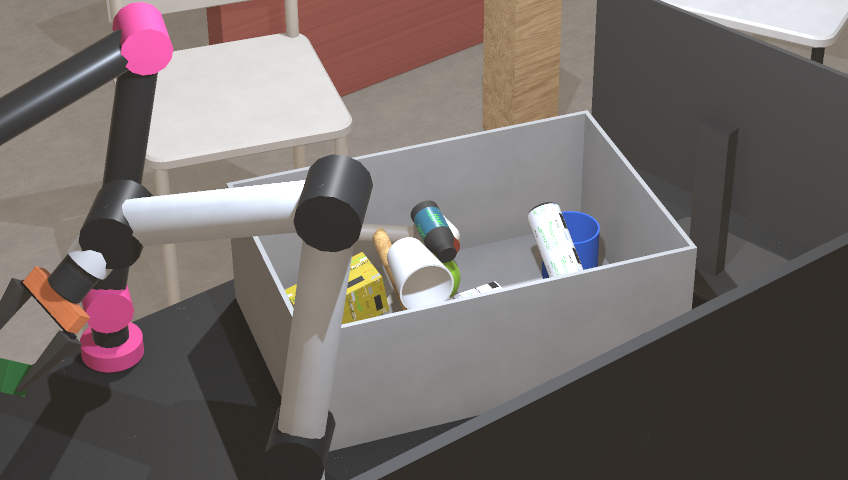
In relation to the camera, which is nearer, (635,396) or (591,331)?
(635,396)

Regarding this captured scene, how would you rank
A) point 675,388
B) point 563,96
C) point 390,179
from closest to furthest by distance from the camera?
point 675,388 < point 390,179 < point 563,96

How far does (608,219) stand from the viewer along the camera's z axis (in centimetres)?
320.0

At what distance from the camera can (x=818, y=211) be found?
302.1 cm

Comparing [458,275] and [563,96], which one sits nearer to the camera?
[458,275]

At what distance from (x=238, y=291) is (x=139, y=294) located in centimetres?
131.0

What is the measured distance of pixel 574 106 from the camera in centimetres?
502.2

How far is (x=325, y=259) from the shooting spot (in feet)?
8.140

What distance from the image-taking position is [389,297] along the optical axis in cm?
303.0

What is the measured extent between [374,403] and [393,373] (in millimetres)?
56

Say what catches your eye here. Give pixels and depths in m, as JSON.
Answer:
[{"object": "cup", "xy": [418, 274], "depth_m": 3.014}, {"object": "can", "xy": [553, 239], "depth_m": 3.075}]

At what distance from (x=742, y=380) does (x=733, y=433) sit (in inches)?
3.77

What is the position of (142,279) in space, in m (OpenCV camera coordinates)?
(-0.628, 0.088, 4.451)

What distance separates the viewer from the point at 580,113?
126.06 inches

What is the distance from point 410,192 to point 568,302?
40.8 centimetres

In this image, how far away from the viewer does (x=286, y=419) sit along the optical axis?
265.5cm

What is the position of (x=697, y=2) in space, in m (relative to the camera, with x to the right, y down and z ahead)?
(0.618, -0.537, 4.512)

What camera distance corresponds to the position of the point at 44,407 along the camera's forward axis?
2965mm
